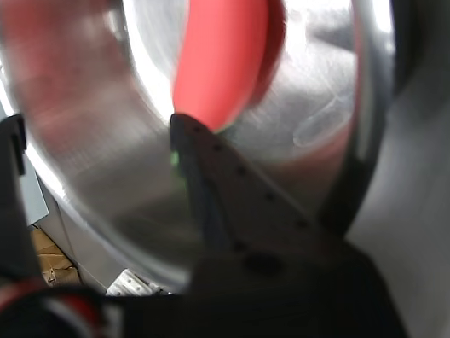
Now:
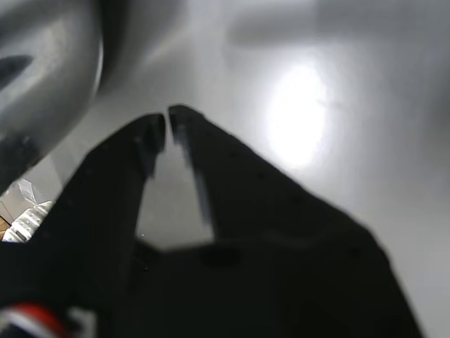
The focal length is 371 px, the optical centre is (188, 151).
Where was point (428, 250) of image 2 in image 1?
out of view
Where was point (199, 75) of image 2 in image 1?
[446, 155]
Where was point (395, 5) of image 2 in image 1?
out of view
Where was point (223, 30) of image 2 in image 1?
out of view
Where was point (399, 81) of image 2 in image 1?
out of view
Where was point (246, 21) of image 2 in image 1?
out of view
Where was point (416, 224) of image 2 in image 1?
out of view
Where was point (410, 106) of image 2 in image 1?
out of view
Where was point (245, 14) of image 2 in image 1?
out of view
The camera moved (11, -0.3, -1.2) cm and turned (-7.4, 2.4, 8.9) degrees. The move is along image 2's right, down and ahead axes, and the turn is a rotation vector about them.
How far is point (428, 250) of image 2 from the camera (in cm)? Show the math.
In image 1: out of view, so can't triangulate
Depth by eye ≈ 13.6 cm
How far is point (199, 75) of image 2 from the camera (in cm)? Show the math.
In image 1: (446, 155)
Lens distortion: too large to triangulate
Depth by eye ≈ 15.3 cm
